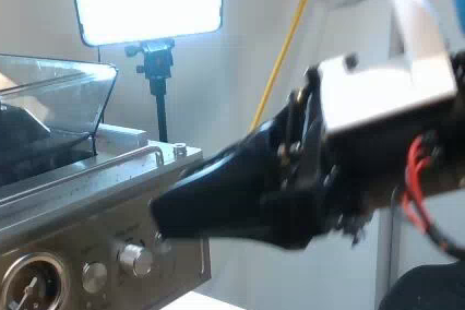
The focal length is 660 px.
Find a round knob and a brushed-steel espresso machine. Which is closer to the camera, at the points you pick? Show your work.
Round knob: pixel (134, 258), depth ≈ 40.8 cm
Brushed-steel espresso machine: pixel (1, 231), depth ≈ 33.9 cm
Comparison: 33.9 < 40.8
Closer: brushed-steel espresso machine
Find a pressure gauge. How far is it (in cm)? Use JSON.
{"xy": [35, 283], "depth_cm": 36.3}
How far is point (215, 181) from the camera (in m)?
0.30
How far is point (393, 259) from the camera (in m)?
1.41
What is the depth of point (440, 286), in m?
1.28
